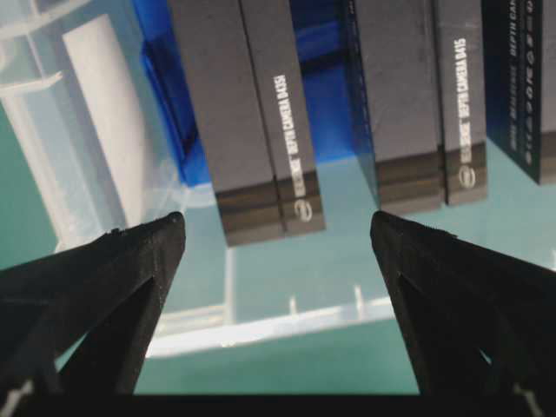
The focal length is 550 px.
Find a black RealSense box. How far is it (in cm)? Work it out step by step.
Pixel: (458, 19)
Endpoints: (440, 102), (484, 100)
Apparent span = sqrt((484 - 440)^2 + (102 - 100)^2) = 44 px
Actual span: about 2.0 cm
Depth = focal length * actual span / apparent span = 550 * 2.0 / 44 = 25.0 cm
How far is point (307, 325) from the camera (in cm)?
24.6
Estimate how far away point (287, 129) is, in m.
0.258
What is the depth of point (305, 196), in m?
0.272
